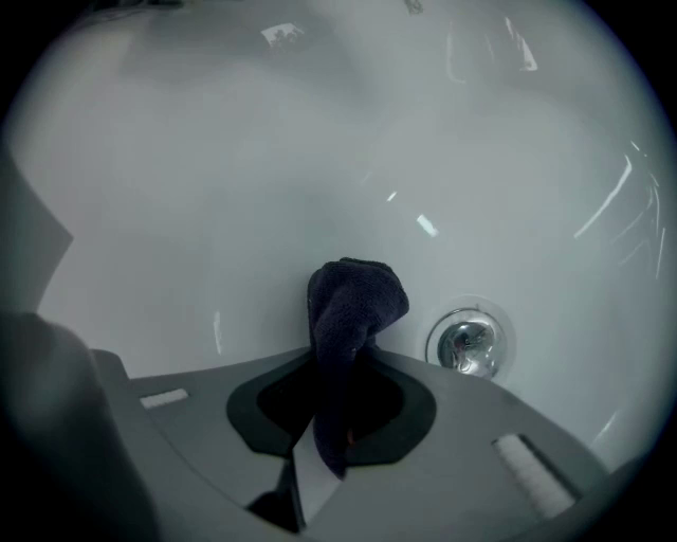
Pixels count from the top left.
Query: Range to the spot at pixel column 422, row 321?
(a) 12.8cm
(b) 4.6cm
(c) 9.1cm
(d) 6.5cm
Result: (a) 12.8cm
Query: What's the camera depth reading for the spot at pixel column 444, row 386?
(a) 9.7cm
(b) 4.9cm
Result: (b) 4.9cm
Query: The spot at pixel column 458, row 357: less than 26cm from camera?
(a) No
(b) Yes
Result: (b) Yes
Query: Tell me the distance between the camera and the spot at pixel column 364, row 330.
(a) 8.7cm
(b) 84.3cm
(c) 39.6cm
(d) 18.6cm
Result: (a) 8.7cm
